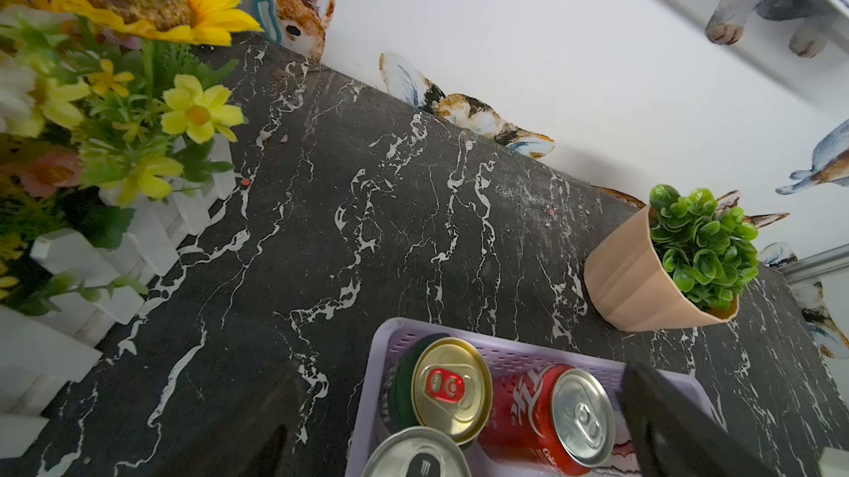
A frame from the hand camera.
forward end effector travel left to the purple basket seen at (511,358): 12.3 centimetres
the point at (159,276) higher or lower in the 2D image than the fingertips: higher
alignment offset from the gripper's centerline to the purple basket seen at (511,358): right by 3.7 centimetres / down by 14.9 centimetres
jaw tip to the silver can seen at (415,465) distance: 10.2 centimetres
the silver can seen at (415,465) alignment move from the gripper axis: left by 2.5 centimetres / down by 9.6 centimetres
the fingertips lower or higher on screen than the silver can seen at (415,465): higher
